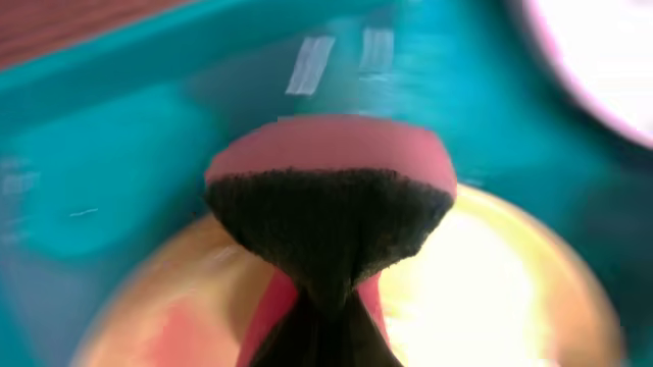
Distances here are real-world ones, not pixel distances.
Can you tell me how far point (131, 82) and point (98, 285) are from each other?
81 millimetres

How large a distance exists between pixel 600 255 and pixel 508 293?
1.61 inches

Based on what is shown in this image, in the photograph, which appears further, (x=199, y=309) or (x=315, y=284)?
(x=199, y=309)

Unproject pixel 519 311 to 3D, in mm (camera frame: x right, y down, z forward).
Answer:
(77, 51, 132)

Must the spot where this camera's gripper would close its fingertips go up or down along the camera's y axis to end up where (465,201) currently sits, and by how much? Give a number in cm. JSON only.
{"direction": "up", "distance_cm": 2.7}

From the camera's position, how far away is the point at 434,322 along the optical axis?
0.426ft

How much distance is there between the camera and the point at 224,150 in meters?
0.123

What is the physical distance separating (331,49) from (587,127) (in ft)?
0.335

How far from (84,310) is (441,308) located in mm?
142

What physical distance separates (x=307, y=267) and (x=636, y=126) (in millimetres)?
127

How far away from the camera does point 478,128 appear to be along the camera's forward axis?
12.5cm

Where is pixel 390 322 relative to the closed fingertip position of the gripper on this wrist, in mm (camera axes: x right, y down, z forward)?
(25, 20, 34)

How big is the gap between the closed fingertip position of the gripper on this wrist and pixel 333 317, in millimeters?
23

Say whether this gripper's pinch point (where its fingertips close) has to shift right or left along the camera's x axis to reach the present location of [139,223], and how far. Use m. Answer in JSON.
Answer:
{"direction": "left", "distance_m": 0.072}

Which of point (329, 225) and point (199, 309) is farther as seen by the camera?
point (199, 309)

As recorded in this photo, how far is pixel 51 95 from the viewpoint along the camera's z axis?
0.113 metres

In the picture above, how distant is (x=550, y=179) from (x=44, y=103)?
188 mm

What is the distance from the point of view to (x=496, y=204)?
127mm

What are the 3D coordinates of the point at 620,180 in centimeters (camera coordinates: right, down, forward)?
(11.5, -0.1, 12.8)

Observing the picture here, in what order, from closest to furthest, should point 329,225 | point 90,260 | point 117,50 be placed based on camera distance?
point 329,225, point 117,50, point 90,260

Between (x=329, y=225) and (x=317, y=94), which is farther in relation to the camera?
(x=317, y=94)

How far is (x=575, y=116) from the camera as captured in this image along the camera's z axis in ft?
0.410

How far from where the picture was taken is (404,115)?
0.124 meters

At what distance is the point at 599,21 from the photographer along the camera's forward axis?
4.27 inches

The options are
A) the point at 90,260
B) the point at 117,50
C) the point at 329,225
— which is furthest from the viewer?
the point at 90,260

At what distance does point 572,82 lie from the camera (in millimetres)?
120

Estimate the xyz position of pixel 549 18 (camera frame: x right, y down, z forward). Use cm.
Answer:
(7.6, -5.7, 11.2)
